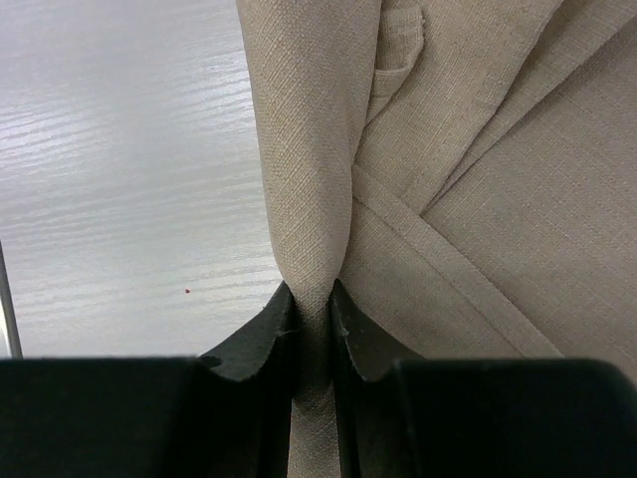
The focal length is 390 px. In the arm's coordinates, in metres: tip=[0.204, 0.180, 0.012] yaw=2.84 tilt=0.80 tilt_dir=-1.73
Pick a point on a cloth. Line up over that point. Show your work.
Cloth: at (448, 141)
Spot straight below the gripper: (311, 294)
Offset right in the picture ≈ 0.051 m
Offset up in the picture ≈ 0.056 m
Picture right, in the arm's axes = (cos(yaw), sin(yaw)) = (cos(2.84), sin(2.84)) = (-0.955, 0.297)
Picture up, in the arm's axes = (-sin(yaw), cos(yaw)) = (-0.297, -0.955)
Move = offset right × picture right + offset up × picture up = 0.051 × (-0.955, 0.297) + 0.056 × (-0.297, -0.955) = (-0.065, -0.038) m
Goal = tip + move = (0.204, 0.180) + (-0.065, -0.038) = (0.139, 0.142) m
Length of the move = √((-0.065)² + (-0.038)²) = 0.075 m
Lined up before the move (within 0.02 m)? 0.075 ≥ 0.02, so no
